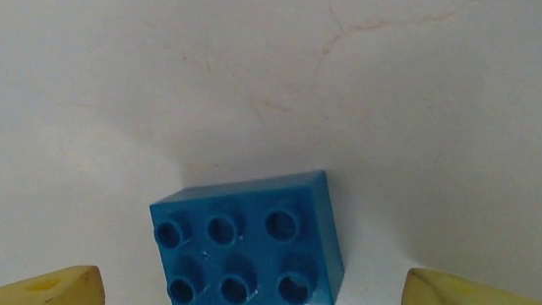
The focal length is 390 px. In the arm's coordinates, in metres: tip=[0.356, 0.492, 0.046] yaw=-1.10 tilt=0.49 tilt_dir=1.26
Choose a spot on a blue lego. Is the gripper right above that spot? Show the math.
Blue lego: at (244, 245)
Where the gripper would land: (261, 275)
Offset right in the image: about -0.004 m
Offset up in the image: about 0.007 m
Image right, in the arm's axes = (cos(yaw), sin(yaw)) = (cos(-1.10), sin(-1.10)) = (0.454, -0.891)
Image up, in the arm's axes = (-sin(yaw), cos(yaw)) = (0.891, 0.454)
Move = offset right * image right + offset up * image up = -0.004 * (0.454, -0.891) + 0.007 * (0.891, 0.454) = (0.004, 0.007) m
Target = tip + move = (0.356, 0.492) + (0.004, 0.007) = (0.360, 0.499) m
Distance to move = sqrt(0.004^2 + 0.007^2) = 0.008 m
Lined up (within 0.02 m)? 0.008 < 0.02, so yes
